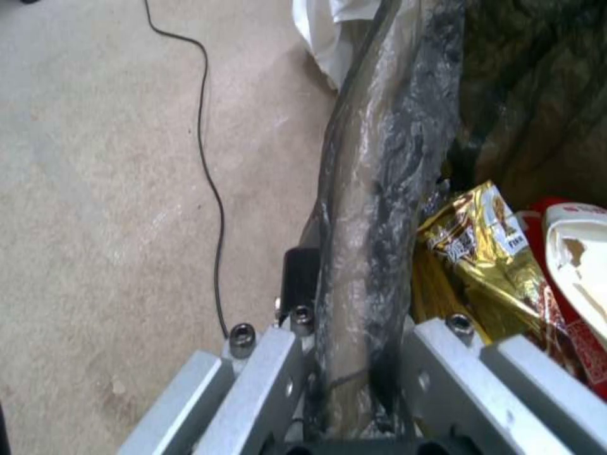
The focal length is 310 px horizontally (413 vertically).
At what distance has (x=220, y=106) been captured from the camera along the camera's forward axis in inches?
30.71

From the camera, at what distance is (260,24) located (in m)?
0.975

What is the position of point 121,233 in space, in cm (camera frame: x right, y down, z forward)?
(-34.7, 0.6, 58.9)

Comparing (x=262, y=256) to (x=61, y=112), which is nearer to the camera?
(x=262, y=256)

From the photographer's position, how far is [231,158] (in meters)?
0.687

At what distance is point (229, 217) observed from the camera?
0.607 m

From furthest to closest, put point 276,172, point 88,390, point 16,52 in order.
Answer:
point 16,52
point 276,172
point 88,390

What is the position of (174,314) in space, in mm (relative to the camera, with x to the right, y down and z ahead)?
(-212, 106, 510)

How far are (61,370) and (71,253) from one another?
0.573 feet

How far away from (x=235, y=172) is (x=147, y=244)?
0.205 m

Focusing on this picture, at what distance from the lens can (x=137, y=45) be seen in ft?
3.040

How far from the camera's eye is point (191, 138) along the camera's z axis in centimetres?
72.5

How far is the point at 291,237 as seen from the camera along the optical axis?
1.924ft

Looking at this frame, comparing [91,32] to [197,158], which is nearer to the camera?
[197,158]

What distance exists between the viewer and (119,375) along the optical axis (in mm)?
462

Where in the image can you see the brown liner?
[370,208]

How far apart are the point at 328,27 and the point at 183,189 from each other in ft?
1.310

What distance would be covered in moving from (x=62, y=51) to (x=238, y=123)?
629mm
